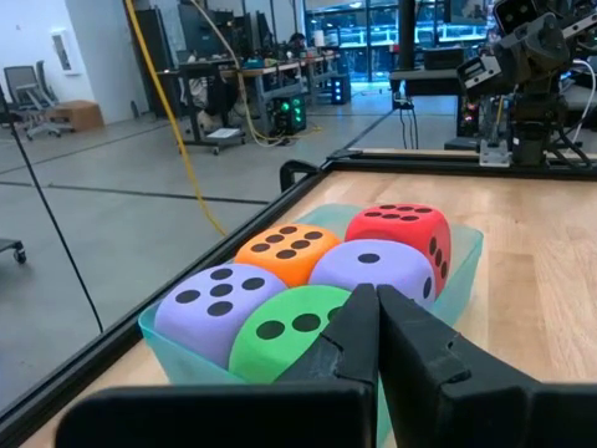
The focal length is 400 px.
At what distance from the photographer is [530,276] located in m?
0.40

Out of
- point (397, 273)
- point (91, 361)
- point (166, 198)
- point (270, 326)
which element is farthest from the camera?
point (166, 198)

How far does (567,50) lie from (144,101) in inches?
269.87

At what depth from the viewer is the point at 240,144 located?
4742 millimetres

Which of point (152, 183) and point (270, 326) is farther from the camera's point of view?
point (152, 183)

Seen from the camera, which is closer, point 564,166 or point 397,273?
point 397,273

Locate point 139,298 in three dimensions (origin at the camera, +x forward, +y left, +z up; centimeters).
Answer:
(198.9, 74.7, -35.3)

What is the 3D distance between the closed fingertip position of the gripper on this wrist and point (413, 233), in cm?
23.3

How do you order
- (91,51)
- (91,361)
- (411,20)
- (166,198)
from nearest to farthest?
(91,361)
(411,20)
(166,198)
(91,51)

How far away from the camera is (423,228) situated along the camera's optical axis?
13.09 inches

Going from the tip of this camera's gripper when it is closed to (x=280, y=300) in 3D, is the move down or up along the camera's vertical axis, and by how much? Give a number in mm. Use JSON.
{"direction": "down", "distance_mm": 29}

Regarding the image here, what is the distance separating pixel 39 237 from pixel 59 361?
149.6 centimetres

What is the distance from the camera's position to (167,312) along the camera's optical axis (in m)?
0.28

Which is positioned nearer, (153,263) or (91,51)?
(153,263)

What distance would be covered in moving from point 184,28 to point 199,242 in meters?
3.12

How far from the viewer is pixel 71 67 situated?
19.255 feet

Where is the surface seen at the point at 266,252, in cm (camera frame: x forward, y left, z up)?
(33.4, 2.5, -2.3)

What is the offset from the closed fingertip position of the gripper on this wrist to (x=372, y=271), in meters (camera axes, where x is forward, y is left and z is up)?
(0.173, -0.032, -0.014)

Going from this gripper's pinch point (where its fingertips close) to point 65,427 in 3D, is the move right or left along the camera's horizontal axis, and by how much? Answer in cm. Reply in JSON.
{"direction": "left", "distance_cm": 4.2}

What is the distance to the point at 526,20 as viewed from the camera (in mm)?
489

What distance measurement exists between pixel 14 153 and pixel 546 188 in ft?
19.39

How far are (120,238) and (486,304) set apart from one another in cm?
263.4

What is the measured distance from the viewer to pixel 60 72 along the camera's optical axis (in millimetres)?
5914

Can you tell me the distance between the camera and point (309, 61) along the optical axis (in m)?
5.05

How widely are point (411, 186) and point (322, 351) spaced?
0.64 meters

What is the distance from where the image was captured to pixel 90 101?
603.5 centimetres

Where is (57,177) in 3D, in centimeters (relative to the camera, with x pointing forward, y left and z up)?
(416.1, 233.4, 45.4)
